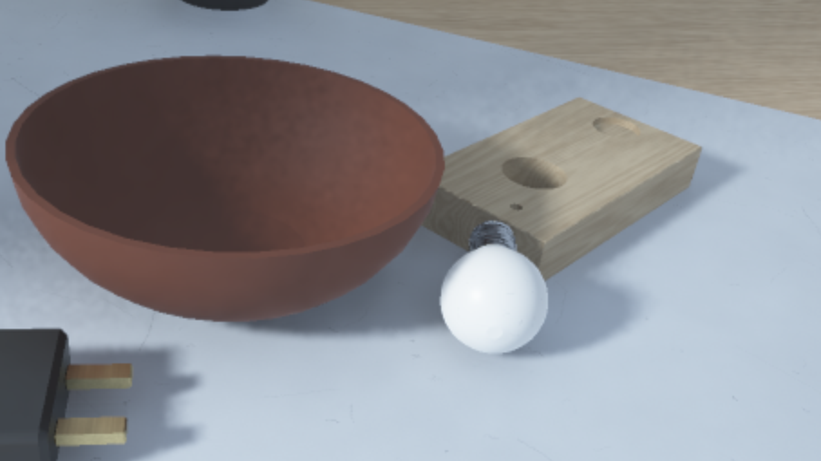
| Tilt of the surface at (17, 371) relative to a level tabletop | 0° |
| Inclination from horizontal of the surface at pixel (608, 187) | 0° |
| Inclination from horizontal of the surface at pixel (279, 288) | 70° |
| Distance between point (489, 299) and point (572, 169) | 12 cm |
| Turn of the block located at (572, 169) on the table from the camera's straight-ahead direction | 37° |
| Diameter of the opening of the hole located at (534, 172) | 3 cm |
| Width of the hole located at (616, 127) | 2 cm |
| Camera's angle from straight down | 58° |
